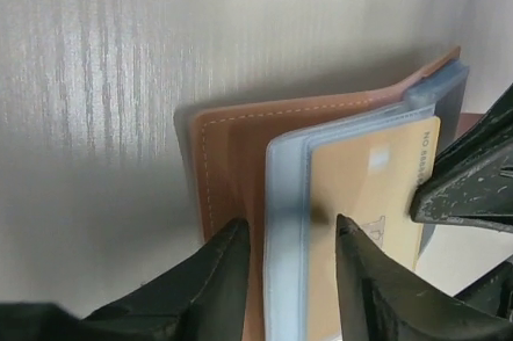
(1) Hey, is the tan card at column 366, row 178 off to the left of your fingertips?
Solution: no
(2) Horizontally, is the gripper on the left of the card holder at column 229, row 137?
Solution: no
